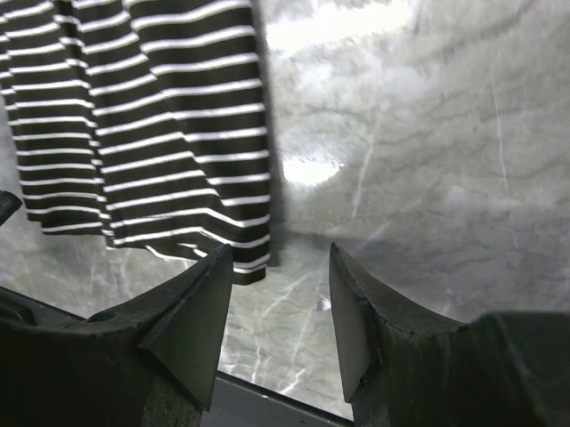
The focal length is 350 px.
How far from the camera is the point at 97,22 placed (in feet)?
0.540

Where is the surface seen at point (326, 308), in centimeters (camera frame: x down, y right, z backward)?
(4.7, 1.7, -17.0)

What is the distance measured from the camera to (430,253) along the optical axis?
13.6cm

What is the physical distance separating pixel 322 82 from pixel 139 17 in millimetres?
83

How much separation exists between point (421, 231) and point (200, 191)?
4.04 inches

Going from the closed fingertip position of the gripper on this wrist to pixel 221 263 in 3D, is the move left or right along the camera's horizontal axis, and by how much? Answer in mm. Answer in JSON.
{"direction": "left", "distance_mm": 20}

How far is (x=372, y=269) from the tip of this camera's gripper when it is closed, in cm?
4.1

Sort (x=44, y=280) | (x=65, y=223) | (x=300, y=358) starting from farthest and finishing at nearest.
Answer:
(x=44, y=280)
(x=65, y=223)
(x=300, y=358)

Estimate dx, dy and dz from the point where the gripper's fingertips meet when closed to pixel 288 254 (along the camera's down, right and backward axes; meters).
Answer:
(0.002, 0.003, -0.021)

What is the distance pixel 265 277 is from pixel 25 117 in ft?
0.589

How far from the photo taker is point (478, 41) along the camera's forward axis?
106 millimetres

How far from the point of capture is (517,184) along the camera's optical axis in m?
0.114

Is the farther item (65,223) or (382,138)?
(65,223)

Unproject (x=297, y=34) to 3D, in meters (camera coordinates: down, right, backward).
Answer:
(-0.067, 0.002, -0.132)

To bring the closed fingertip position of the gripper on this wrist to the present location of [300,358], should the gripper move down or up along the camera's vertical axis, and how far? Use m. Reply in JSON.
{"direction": "down", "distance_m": 0.062}

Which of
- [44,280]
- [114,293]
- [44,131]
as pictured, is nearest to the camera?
[44,131]

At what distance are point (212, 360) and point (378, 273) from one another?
0.076 m

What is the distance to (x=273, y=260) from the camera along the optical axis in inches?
6.93

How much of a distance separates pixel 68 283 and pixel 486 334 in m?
0.345

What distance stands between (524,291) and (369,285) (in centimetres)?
6.6

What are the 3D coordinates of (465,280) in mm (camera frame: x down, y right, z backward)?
(26, 66, -133)

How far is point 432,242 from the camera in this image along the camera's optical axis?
0.439 feet

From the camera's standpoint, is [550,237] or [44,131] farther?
[44,131]

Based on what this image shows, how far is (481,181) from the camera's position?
0.389 ft

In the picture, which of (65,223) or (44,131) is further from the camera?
(65,223)

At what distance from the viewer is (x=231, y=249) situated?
0.152m

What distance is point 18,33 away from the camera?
7.66 inches
